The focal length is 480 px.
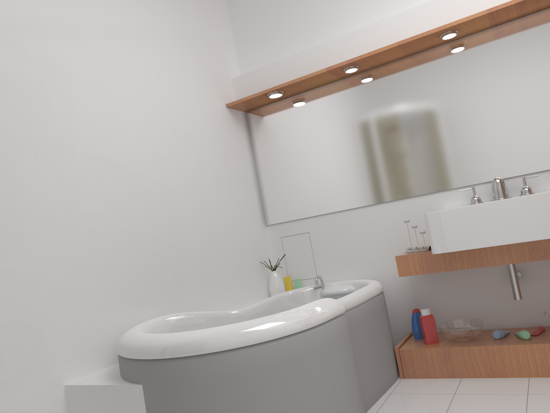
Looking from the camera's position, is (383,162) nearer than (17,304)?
No

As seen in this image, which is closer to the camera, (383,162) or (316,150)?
(383,162)

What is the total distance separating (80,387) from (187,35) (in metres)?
2.27

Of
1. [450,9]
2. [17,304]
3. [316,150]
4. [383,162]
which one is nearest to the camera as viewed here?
[17,304]

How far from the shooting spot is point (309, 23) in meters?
3.40

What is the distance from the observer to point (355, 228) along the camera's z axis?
3.27 m

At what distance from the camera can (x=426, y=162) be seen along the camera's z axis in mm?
3016

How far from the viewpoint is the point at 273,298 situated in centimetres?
307

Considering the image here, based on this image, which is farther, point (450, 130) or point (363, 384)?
point (450, 130)

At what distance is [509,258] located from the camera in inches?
97.6

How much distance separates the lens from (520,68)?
8.99 feet

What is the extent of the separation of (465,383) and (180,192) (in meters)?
1.90

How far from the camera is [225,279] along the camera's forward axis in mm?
3055

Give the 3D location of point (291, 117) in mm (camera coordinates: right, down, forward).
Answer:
(120, -649, 3477)

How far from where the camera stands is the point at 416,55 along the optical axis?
3026 millimetres

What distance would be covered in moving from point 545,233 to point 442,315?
3.20 feet

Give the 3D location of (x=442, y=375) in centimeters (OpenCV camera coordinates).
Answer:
(94, 94, 266)

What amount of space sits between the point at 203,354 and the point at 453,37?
2294 mm

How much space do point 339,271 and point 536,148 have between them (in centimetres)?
144

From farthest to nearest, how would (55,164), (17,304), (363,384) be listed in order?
(363,384), (55,164), (17,304)

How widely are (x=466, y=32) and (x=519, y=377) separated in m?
1.94

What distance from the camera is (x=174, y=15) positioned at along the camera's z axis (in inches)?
123

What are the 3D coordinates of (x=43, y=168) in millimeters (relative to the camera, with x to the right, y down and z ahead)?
(-1013, -166, 2083)
